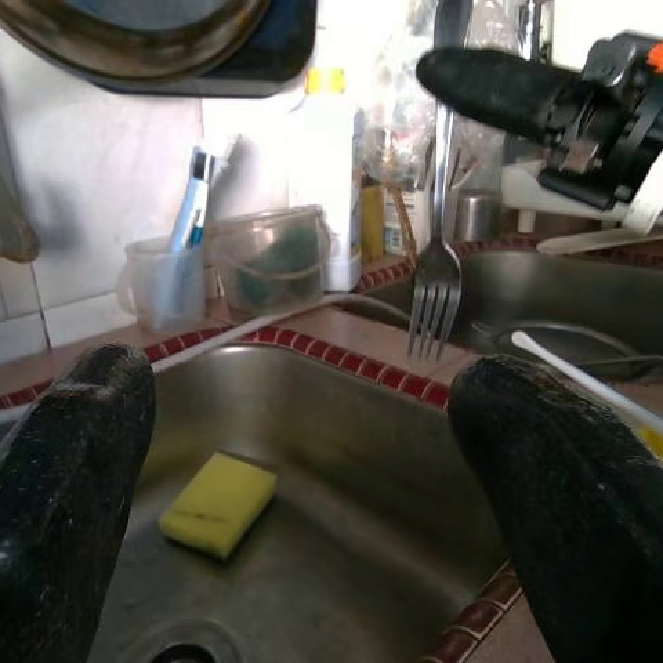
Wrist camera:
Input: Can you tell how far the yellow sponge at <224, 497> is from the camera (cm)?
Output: About 49.5 cm
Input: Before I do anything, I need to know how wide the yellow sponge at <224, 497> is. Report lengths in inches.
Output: About 3.6 in
